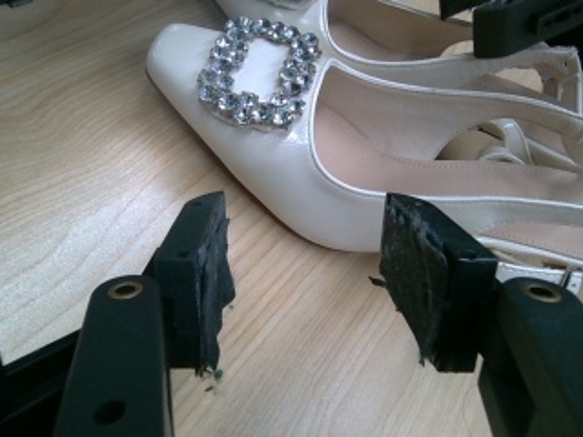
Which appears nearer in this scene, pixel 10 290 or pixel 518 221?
pixel 10 290

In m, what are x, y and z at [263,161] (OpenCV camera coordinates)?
(-0.011, -0.023, 0.156)

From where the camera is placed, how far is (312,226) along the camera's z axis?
170 mm

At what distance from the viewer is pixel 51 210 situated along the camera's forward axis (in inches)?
5.37

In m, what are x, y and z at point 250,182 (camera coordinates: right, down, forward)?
(-0.017, -0.015, 0.165)

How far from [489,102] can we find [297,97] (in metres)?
0.094

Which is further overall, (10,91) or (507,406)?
(10,91)

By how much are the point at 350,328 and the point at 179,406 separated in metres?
0.081

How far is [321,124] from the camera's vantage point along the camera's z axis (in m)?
0.194

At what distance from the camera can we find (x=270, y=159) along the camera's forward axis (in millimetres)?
155

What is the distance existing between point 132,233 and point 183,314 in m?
0.084

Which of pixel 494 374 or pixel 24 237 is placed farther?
pixel 24 237

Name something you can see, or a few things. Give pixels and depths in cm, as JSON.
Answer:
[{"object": "rhinestone buckle", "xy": [259, 73], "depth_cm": 15.4}]

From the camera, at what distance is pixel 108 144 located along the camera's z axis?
0.156 m

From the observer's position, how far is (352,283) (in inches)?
7.45

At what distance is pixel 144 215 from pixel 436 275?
0.373ft

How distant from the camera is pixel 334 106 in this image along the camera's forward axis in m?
0.198

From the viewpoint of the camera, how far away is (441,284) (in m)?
0.077
